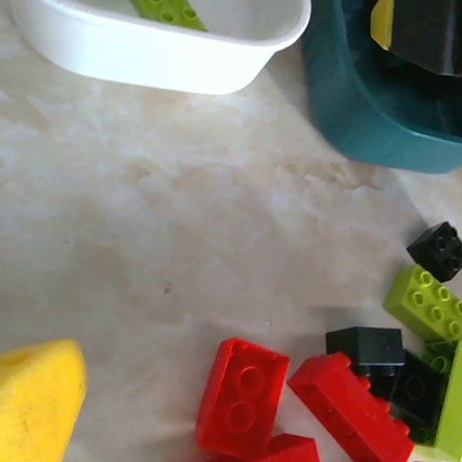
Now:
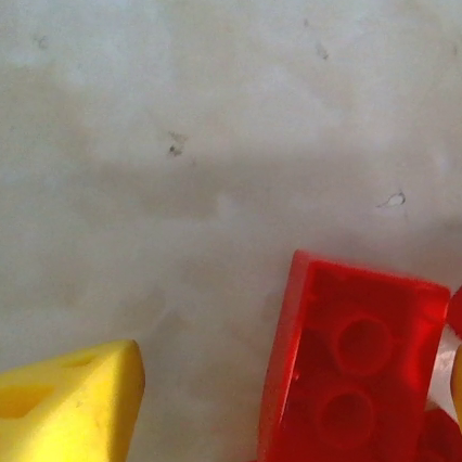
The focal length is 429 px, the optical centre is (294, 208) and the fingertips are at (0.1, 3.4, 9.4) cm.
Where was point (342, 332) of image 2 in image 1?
[242, 373]
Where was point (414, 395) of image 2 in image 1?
[273, 407]
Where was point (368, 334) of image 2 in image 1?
[254, 377]
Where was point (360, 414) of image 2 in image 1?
[247, 415]
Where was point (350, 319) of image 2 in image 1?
[247, 367]
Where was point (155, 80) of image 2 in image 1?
[162, 258]
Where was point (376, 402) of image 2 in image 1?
[255, 410]
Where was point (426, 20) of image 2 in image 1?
[283, 243]
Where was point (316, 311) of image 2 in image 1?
[231, 363]
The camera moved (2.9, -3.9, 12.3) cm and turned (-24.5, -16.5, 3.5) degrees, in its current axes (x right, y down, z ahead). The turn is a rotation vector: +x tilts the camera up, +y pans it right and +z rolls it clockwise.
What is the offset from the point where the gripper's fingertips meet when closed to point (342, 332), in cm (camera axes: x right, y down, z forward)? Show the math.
Same point in image 1: (242, 373)
Lens distortion: small
With the camera's turn undone = (242, 373) rotated by (24.5, 16.5, -3.5) degrees = (372, 180)
Shift in y = 180 - 332 = -152 px
Pixels from centre = 180 - 208 = -28 px
Depth = (focal length · move down - pixels from centre · move ahead) / shift = (429 · (-3.9) - (-28) · 12.3) / (-152) = (-1673.1 - (-344.4)) / (-152) = -1328.7 / (-152) = 8.7 cm
Right of the camera = (x - centre x) · depth / focal length = (342 - 294) · 8.7 / 429 = 1.0 cm
Down from the camera = (y - centre y) · depth / focal length = (332 - 208) · 8.7 / 429 = 2.5 cm
From the fingertips = (right, down, depth) - fingertips = (1.0, 2.5, 8.7) - (0.1, 3.4, 9.4) = (0.9, -0.9, -0.7) cm
Between the fingers? maybe
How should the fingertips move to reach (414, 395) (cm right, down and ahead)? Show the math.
Same point in image 1: (273, 407)
Lens distortion: small
With the camera's turn undone = (273, 407) rotated by (24.5, 16.5, -3.5) degrees = (403, 210)
Shift in y = 210 - 395 = -185 px
Pixels from centre = 210 - 208 = 2 px
Depth = (focal length · move down - pixels from centre · move ahead) / shift = (429 · (-3.9) - 2 · 12.3) / (-185) = (-1673.1 - 24.6) / (-185) = -1697.7 / (-185) = 9.2 cm
Right of the camera = (x - centre x) · depth / focal length = (414 - 294) · 9.2 / 429 = 2.6 cm
Down from the camera = (y - centre y) · depth / focal length = (395 - 208) · 9.2 / 429 = 4.0 cm
From the fingertips = (right, down, depth) - fingertips = (2.6, 4.0, 9.2) - (0.1, 3.4, 9.4) = (2.5, 0.6, -0.2) cm
Between the fingers? maybe
